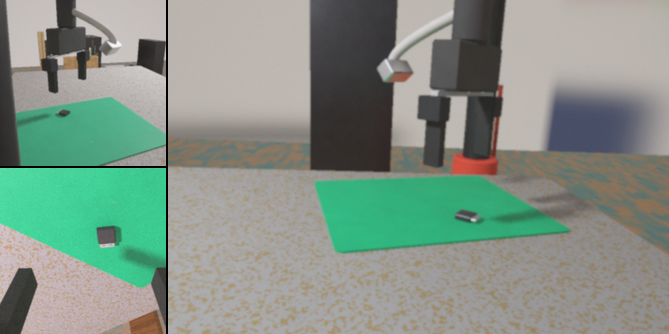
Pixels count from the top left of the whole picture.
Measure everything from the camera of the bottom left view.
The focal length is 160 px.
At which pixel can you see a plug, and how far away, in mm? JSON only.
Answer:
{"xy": [106, 236], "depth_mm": 197}

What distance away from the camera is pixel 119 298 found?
301 mm

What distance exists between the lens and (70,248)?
0.226m

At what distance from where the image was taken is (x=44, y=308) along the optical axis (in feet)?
1.114

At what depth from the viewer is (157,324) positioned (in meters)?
1.215

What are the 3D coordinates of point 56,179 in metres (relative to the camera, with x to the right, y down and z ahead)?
(-0.027, -0.074, 0.167)

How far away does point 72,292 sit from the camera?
299mm

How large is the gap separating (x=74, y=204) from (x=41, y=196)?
0.037m

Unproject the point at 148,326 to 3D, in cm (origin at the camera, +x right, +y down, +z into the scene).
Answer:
(53.6, 61.7, 124.2)

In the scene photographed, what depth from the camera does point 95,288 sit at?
0.286 m

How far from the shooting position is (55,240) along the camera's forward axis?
219 millimetres

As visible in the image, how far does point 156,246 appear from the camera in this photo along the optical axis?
0.691 ft

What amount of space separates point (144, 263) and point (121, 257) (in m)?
0.038

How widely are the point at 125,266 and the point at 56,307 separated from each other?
0.587 ft
